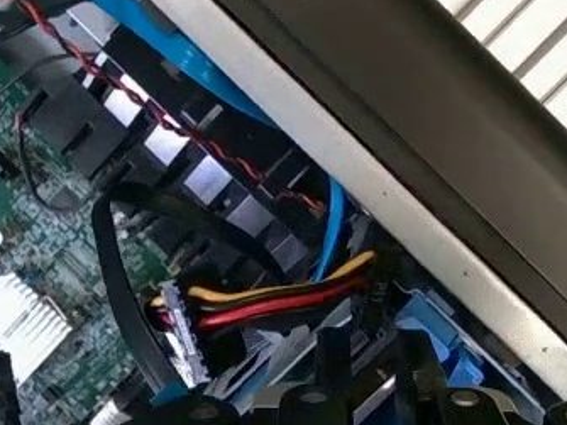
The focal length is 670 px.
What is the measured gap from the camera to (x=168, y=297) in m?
0.15

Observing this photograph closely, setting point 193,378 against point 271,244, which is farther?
point 271,244

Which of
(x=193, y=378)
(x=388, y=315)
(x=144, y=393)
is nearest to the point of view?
(x=193, y=378)

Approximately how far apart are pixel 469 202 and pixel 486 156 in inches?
0.46

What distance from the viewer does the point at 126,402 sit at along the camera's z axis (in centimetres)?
29.9

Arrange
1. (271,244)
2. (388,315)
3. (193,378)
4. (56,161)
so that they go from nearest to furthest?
(193,378)
(388,315)
(271,244)
(56,161)

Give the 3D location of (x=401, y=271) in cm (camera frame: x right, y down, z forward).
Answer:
(3.3, 1.6, 18.6)

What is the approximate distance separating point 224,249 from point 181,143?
0.04 meters

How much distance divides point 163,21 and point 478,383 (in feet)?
0.46

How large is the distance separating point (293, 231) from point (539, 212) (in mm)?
101

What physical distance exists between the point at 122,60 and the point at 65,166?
11.8 cm

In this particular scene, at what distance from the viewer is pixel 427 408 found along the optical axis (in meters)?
0.12

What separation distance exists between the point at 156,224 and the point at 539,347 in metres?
0.15

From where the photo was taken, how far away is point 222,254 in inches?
9.93

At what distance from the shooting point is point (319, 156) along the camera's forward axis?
0.16 m

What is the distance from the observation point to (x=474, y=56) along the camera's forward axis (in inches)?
6.22

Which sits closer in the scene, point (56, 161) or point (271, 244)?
point (271, 244)

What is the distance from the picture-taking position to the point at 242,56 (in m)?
0.16

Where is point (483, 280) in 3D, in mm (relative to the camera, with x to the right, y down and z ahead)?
(50, 17, 165)

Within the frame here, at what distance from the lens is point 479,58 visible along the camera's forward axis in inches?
6.25

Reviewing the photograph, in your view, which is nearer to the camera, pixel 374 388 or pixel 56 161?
pixel 374 388

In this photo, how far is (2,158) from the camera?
1.097 feet

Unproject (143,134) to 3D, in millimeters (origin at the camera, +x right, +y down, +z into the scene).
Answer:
(-52, -29, 248)
